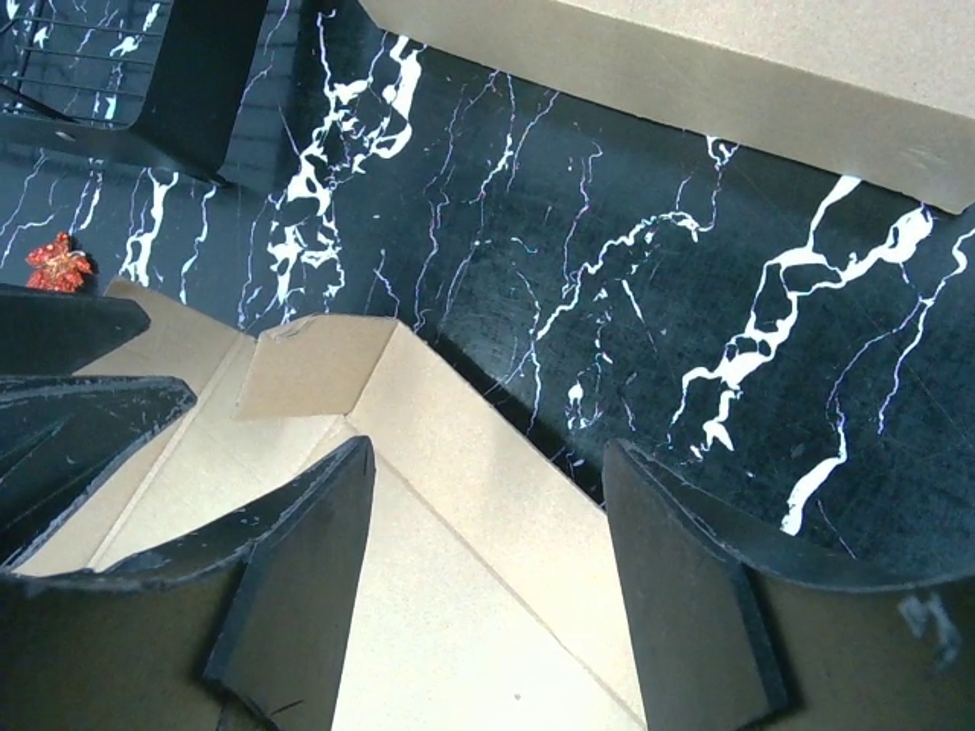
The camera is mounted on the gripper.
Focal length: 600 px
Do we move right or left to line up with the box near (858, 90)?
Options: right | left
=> right
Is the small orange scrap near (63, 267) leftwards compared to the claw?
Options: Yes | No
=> Yes
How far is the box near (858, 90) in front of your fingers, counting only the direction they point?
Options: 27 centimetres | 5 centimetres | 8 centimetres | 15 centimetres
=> 8 centimetres
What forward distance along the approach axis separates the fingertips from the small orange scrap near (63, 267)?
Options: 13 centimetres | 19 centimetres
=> 19 centimetres
